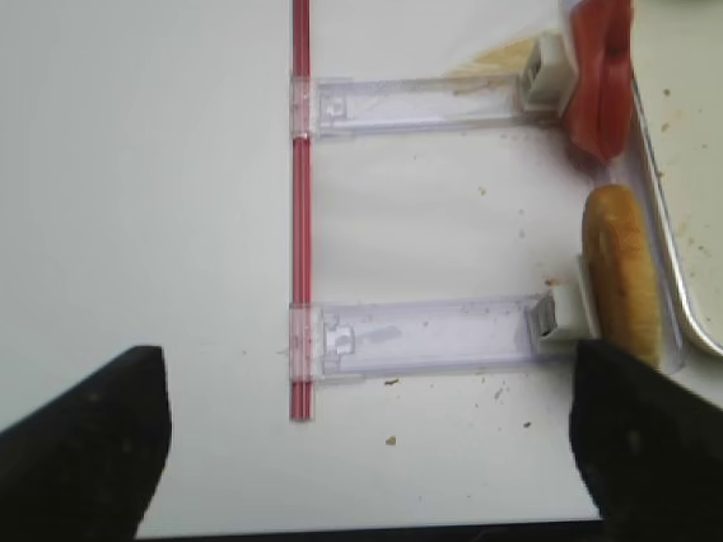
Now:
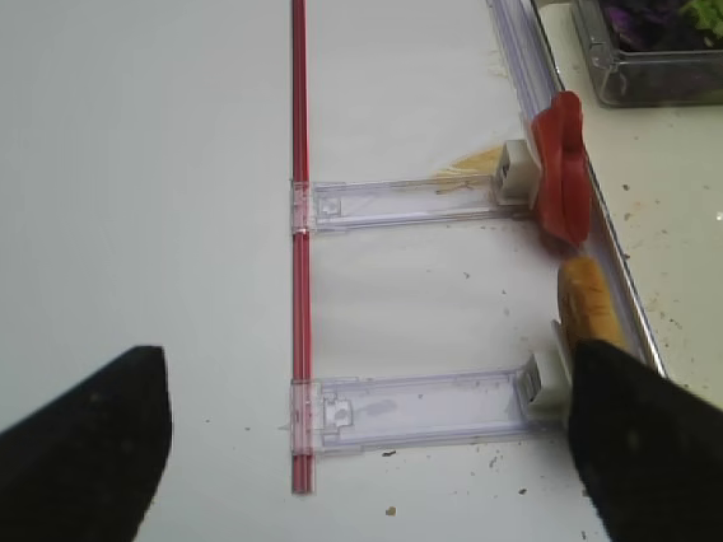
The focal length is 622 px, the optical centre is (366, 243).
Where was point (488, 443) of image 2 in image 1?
[494, 374]
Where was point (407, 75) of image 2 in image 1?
out of view
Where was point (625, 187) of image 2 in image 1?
[666, 92]
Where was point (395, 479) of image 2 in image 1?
[396, 408]
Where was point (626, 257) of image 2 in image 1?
[660, 175]
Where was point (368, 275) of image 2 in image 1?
[374, 188]
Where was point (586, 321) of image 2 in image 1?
[617, 264]
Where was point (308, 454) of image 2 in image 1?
[307, 381]
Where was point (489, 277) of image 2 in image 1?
[507, 195]
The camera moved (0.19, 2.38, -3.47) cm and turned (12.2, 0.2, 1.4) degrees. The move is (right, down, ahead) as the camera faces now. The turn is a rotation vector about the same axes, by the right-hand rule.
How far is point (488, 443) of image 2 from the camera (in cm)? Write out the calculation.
Match in image 1: (494, 374)
Lens distortion: small
Corrected for the turn = (494, 374) rotated by (-12.2, -0.2, -1.4) degrees = (506, 517)
Disparity in y = 517 − 443 = 74 px
Pixels from centre = 517 − 243 = 274 px
Depth = (focal length × move down − pixels from centre × move ahead) ÷ disparity = (622 × 2.38 − 274 × (-3.47)) ÷ 74 = (1480.36 − (-950.78)) ÷ 74 = 2431.14 ÷ 74 = 32.9 cm
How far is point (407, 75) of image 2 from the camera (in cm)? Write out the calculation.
Match in image 1: out of view, so can't triangulate
Estimated depth ≈ 47.0 cm
